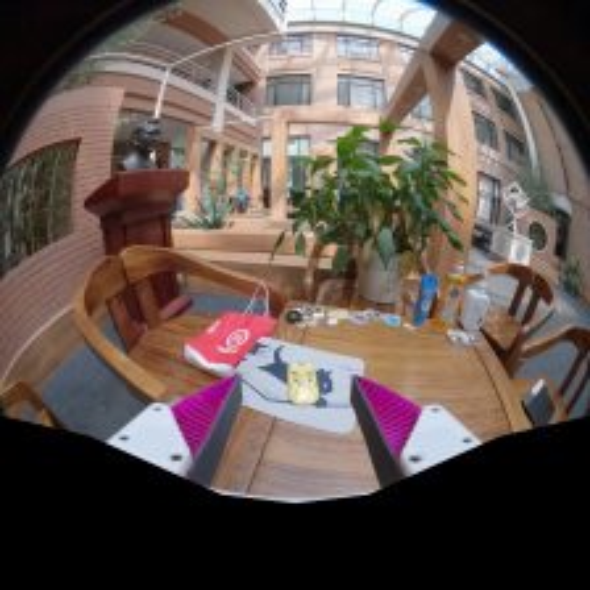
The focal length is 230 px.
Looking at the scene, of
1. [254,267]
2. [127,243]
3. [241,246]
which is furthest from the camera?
[241,246]

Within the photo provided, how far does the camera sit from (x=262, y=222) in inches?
120.70

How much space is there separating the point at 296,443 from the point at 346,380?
17.8 centimetres

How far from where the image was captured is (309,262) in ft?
3.66

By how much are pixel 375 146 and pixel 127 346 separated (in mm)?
7348

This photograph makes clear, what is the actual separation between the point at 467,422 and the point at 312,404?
0.33 m

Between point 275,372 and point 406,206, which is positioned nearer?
point 275,372

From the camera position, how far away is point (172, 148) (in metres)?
5.40

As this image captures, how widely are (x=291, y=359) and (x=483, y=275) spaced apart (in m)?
1.41

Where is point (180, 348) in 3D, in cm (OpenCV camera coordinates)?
(-42.0, 20.0, 75.4)

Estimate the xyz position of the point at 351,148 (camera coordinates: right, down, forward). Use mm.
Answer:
(259, -669, 885)

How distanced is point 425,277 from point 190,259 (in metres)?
0.89

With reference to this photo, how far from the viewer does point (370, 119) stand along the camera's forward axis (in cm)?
343.8

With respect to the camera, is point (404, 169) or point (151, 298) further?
point (151, 298)

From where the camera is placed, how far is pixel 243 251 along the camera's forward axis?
2237mm

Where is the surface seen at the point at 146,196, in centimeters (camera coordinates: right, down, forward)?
(-88.2, -58.0, 105.7)

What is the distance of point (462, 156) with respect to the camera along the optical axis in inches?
44.21

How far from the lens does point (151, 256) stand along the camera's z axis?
0.83 m

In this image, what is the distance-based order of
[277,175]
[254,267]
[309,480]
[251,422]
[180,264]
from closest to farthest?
1. [309,480]
2. [251,422]
3. [180,264]
4. [254,267]
5. [277,175]

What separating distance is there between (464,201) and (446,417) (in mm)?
1077

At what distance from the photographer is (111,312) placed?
2.154 ft

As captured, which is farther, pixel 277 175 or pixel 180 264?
pixel 277 175

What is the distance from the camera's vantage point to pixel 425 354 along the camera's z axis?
0.51 metres
